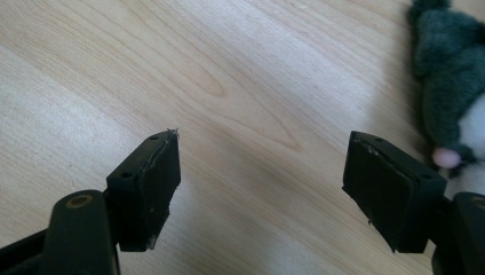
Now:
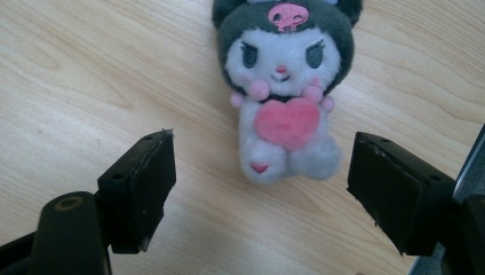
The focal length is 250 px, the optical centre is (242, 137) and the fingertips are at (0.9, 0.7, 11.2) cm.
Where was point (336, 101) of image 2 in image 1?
out of view
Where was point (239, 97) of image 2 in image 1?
[456, 158]
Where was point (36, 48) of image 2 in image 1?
[203, 71]
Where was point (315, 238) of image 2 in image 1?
out of view
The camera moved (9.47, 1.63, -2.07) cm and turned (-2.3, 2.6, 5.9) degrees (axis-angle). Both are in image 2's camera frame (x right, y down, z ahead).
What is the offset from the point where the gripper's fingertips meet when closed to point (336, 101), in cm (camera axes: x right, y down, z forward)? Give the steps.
In image 1: out of view, so can't triangulate
Depth by eye ≈ 17.2 cm
Right of the camera = (x - centre x) × depth / focal length = (336 - 242) × 17.2 / 250 = 6.5 cm
Down from the camera = (y - centre y) × depth / focal length = (101 - 137) × 17.2 / 250 = -2.5 cm
Offset = (right, down, depth) - fingertips = (6.5, -2.5, 17.2) - (0.9, 0.7, 11.2) = (5.6, -3.2, 6.0) cm
Between the fingers? no
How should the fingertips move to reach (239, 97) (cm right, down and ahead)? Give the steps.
In image 1: (456, 158)
Lens distortion: small
Corrected for the turn = (456, 158) rotated by (2.3, -2.6, -5.9) degrees = (437, 127)
Parallax in x = 437 - 239 = 198 px
Pixels from centre = 437 - 242 = 195 px
Depth = (focal length × move right - pixels from centre × move ahead) / parallax = (250 × 9.47 - 195 × (-2.07)) / 198 = (2367.5 - (-403.65)) / 198 = 2771.15 / 198 = 14.0 cm
Right of the camera = (x - centre x) × depth / focal length = (239 - 242) × 14.0 / 250 = -0.2 cm
Down from the camera = (y - centre y) × depth / focal length = (97 - 137) × 14.0 / 250 = -2.2 cm
Offset = (right, down, depth) - fingertips = (-0.2, -2.2, 14.0) - (0.9, 0.7, 11.2) = (-1.1, -2.9, 2.8) cm
Between the fingers? no
